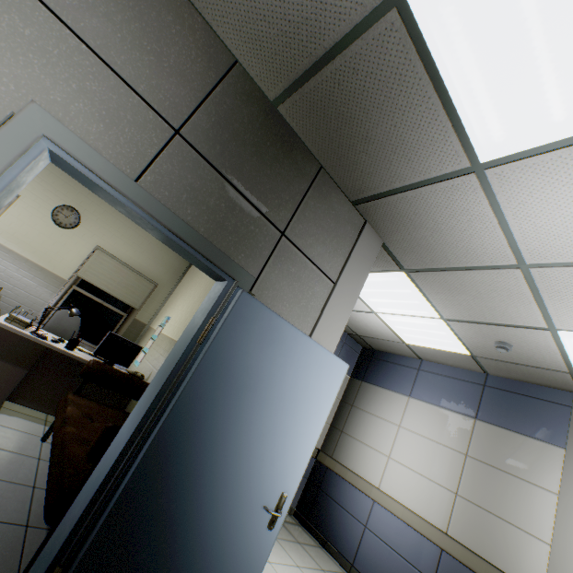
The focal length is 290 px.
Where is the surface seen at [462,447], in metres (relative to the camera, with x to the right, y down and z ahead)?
(2.42, 2.21, 4.07)

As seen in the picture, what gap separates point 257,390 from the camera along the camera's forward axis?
1.89 meters

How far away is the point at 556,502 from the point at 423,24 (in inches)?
181

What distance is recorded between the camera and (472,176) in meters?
1.86

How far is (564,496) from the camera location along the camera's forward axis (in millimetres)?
3202

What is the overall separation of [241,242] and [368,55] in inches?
49.1

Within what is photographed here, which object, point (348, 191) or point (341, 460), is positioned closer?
point (348, 191)

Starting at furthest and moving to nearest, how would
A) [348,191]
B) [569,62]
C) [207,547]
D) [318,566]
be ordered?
[318,566] > [348,191] > [207,547] > [569,62]

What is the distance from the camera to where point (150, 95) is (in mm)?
1635

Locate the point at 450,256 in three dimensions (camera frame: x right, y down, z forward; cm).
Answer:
(143, -26, 258)

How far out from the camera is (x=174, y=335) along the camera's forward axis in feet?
15.3

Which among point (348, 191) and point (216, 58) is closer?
point (216, 58)

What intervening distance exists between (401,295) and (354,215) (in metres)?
1.42

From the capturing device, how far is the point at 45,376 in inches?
140

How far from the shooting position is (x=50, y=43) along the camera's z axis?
1.38 m

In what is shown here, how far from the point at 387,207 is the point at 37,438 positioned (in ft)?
14.2

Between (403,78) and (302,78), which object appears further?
(302,78)

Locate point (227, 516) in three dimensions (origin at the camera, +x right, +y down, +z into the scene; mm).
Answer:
(-356, 1370, 1749)

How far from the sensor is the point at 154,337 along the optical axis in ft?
17.4

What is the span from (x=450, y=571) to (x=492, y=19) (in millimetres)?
5089

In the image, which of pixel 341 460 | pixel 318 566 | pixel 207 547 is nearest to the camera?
pixel 207 547

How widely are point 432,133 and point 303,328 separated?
5.02ft

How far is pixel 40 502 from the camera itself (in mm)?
2362
